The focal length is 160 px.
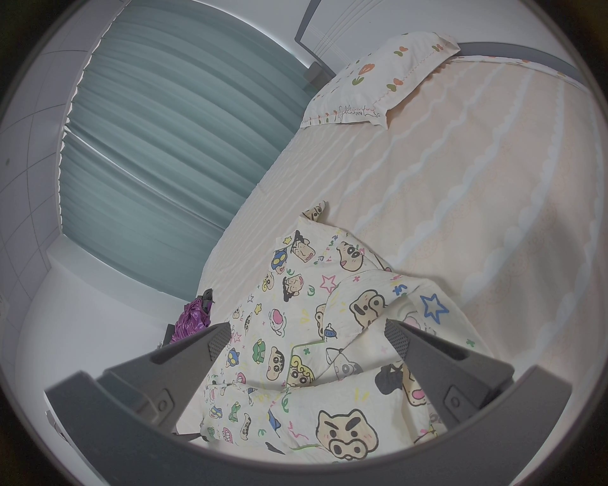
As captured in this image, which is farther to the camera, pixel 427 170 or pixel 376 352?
pixel 427 170

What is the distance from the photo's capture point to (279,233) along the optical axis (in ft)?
1.392

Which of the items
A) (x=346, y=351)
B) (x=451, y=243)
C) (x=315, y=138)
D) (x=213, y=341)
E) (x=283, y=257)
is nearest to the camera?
(x=213, y=341)

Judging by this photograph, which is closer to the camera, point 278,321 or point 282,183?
point 278,321

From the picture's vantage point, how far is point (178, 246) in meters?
1.619

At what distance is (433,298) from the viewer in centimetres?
10.7

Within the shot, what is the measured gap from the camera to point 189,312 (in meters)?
0.641

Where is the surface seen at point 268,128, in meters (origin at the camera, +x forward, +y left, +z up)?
(1.182, 0.297, 0.960)

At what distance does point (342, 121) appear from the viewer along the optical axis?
1.349 feet

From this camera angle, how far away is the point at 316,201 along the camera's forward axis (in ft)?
1.142

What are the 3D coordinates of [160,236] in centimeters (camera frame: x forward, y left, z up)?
(148.2, 162.9, 8.2)

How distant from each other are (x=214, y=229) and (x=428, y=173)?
181.5cm

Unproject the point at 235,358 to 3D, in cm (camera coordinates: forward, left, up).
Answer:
(31.0, 15.6, -26.2)

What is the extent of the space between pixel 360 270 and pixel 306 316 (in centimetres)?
10.5

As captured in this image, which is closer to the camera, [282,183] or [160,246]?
[282,183]

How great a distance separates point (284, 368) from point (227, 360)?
0.221 meters

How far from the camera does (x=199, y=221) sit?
151.6 cm

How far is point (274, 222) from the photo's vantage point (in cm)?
48.9

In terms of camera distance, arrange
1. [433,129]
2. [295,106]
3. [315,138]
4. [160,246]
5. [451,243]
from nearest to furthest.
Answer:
[451,243] → [433,129] → [315,138] → [295,106] → [160,246]

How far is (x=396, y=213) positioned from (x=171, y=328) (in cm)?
289.9

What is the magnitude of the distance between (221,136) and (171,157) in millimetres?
511

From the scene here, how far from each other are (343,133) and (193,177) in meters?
1.434

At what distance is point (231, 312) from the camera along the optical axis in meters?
0.447
